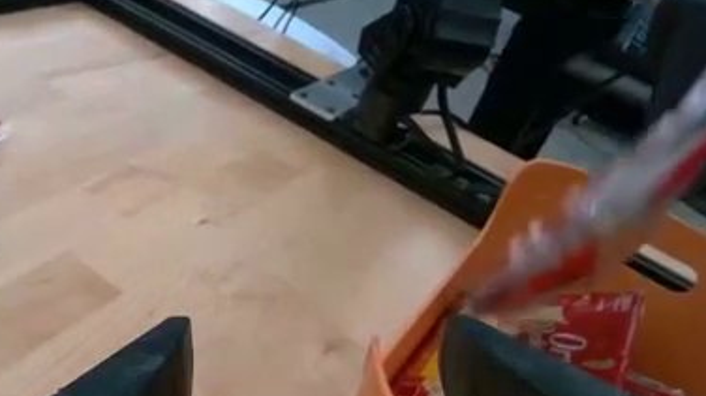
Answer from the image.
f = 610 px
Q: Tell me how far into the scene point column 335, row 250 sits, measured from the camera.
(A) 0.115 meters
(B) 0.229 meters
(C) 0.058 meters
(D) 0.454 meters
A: D
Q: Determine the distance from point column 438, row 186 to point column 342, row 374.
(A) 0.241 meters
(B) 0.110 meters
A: A
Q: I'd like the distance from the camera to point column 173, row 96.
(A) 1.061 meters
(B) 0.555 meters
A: B
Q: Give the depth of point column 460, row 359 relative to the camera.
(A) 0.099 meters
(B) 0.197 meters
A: A
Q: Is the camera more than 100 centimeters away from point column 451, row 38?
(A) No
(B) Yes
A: A
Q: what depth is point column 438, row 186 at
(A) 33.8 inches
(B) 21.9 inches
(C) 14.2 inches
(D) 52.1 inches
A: B
